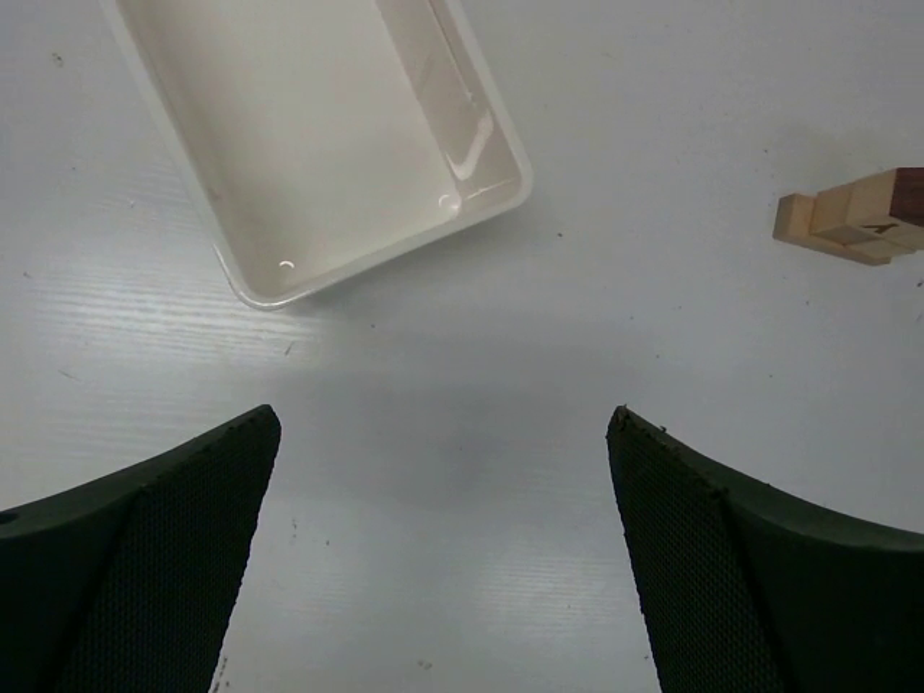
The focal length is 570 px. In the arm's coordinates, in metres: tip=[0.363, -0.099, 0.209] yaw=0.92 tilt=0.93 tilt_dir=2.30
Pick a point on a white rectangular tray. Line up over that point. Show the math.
White rectangular tray: pixel (338, 133)
Where the gripper would land: (374, 385)
Error right in the image: about -0.022 m
Error up in the image: about 0.146 m
Image right, in the arm's axes = (cos(yaw), sin(yaw)) = (cos(0.92), sin(0.92)) = (0.606, 0.796)
Image up, in the arm's axes = (-sin(yaw), cos(yaw)) = (-0.796, 0.606)
Move = error right * image right + error up * image up = -0.022 * (0.606, 0.796) + 0.146 * (-0.796, 0.606) = (-0.130, 0.071) m
Target = tip + move = (0.363, -0.099) + (-0.130, 0.071) = (0.233, -0.028) m
Length of the move = sqrt((-0.130)^2 + 0.071^2) = 0.148 m
Lined up before moving (within 0.02 m)? 0.148 >= 0.02, so no
